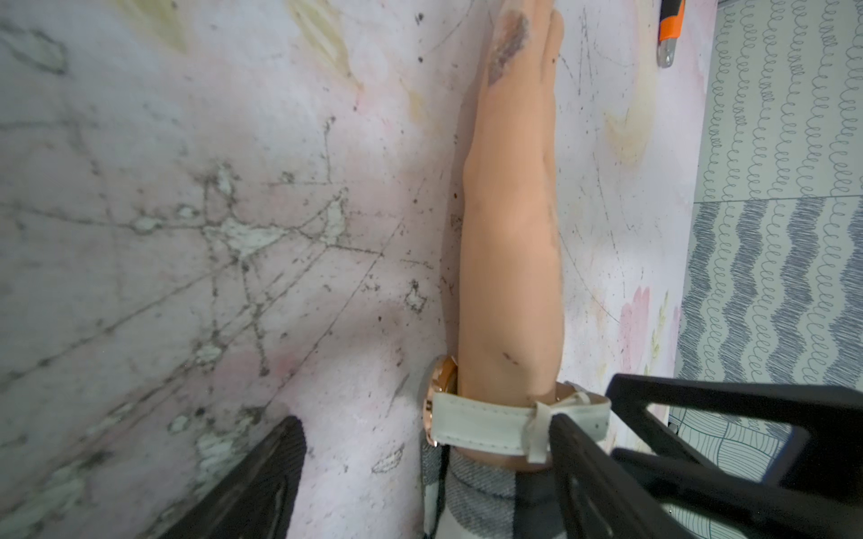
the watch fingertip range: 0.6 inches
